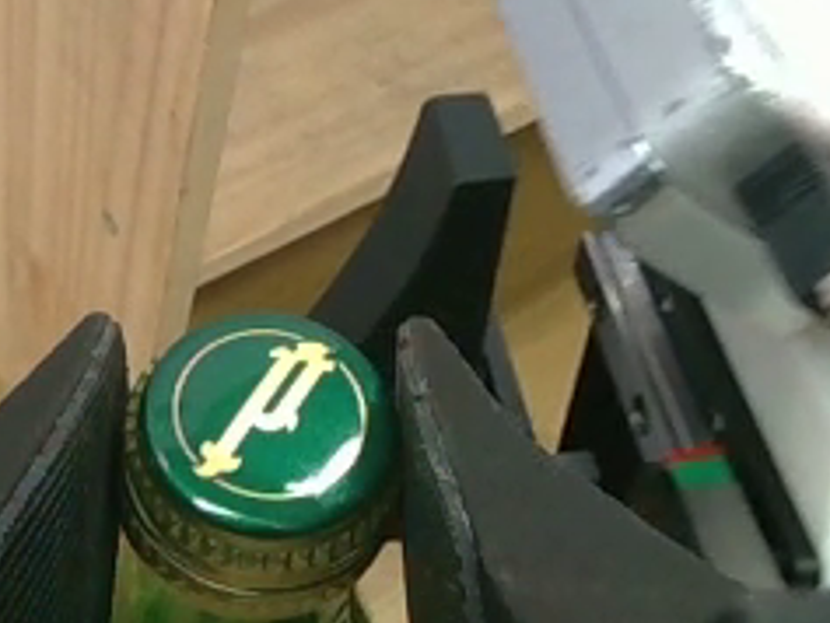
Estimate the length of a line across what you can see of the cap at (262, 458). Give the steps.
Physical span ≈ 2.7 cm
Edges: (256, 603), (269, 316)
Span in the image = √((269 - 256)² + (603 - 316)²) = 287 px
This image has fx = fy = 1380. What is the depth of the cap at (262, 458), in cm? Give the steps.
Depth = focal length · physical span / span in the image = 1380 · 2.7 / 287 = 13.0 cm
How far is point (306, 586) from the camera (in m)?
0.130
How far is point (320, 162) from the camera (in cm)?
52.2
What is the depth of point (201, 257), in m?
0.480
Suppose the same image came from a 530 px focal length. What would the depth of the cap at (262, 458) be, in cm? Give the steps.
Depth = focal length · physical span / span in the image = 530 · 2.7 / 287 = 5.0 cm
